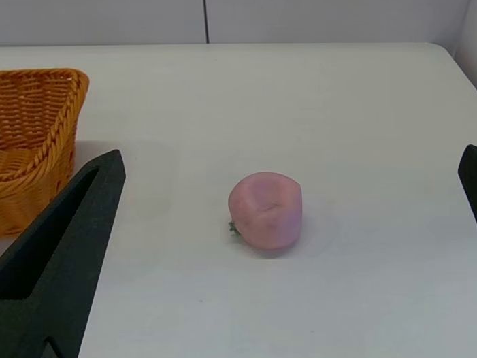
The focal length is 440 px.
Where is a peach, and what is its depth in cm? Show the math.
Position in the image: (266, 193)
Endpoints: (265, 172), (265, 249)
Size in the image = 249 - 172 = 77 px
Physical size ~ 6.3 cm
Distance = focal length * physical size / size in the image = 440 * 6.3 / 77 = 36.0 cm
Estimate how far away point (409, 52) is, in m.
0.663
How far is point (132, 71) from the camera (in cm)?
65.0
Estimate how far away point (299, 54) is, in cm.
67.0
